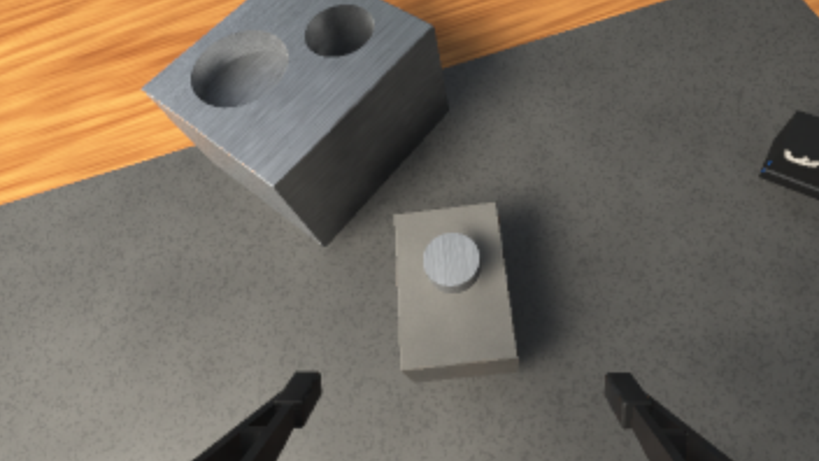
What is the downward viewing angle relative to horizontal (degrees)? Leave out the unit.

63

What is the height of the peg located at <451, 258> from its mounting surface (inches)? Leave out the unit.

0.4

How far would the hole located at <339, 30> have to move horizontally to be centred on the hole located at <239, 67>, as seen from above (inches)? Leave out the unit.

1.7

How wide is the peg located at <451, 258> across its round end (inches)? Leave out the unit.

0.8

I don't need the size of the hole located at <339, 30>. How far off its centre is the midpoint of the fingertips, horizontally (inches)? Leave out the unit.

6.1

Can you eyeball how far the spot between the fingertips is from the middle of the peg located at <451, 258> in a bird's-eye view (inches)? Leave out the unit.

1.9

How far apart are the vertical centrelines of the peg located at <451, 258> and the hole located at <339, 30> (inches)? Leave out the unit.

4.2

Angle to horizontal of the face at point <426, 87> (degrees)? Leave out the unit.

90

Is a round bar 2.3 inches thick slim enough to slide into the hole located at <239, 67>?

No

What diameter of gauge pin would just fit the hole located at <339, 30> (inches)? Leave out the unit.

1.2

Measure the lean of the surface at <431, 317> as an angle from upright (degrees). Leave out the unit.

90

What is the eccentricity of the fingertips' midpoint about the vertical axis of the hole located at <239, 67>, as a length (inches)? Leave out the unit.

6.2

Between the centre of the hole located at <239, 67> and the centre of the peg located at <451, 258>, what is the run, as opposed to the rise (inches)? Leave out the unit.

4.6

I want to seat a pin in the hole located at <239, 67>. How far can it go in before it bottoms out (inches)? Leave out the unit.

0.5

